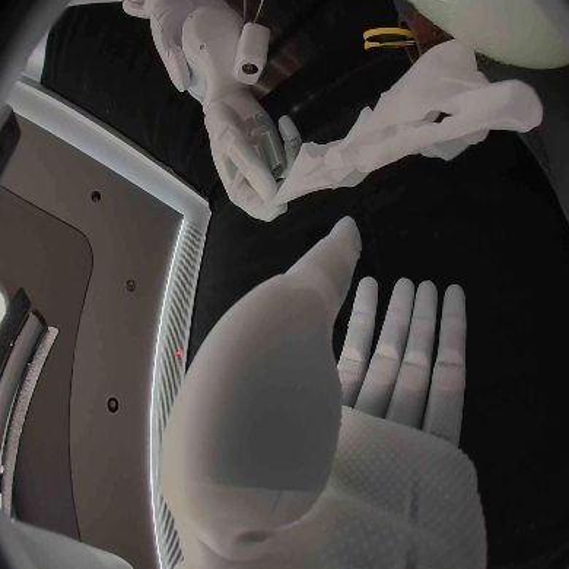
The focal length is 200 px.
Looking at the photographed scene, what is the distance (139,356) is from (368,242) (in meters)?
1.409

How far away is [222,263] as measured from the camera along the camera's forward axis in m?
1.203

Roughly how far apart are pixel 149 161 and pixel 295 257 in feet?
4.298

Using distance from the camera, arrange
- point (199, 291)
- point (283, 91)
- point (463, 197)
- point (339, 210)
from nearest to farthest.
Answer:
1. point (463, 197)
2. point (339, 210)
3. point (283, 91)
4. point (199, 291)

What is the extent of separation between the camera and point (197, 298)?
1355 mm

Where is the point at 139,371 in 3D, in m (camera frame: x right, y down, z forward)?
(-0.978, 0.426, 1.073)

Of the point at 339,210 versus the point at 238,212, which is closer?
the point at 339,210

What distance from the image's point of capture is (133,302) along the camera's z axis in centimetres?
110.5

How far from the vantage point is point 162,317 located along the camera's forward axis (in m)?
1.243

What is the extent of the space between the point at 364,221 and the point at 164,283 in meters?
1.314

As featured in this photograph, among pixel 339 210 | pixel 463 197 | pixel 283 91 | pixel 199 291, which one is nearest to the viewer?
pixel 463 197

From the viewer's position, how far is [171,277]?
1.316 meters

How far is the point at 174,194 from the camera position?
4.446 feet

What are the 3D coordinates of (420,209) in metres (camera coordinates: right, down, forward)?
(0.376, -0.181, 0.463)

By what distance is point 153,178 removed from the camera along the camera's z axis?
48.55 inches

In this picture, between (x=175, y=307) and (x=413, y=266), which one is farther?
(x=175, y=307)

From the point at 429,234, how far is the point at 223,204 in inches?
52.39

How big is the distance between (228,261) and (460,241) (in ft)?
3.599

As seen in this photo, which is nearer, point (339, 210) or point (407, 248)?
point (407, 248)

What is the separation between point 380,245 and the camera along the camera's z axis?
20.86 inches

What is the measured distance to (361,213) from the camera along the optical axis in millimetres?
599

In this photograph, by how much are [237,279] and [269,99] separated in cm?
87.1

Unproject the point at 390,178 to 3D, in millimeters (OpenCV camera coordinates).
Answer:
(330, -282, 551)
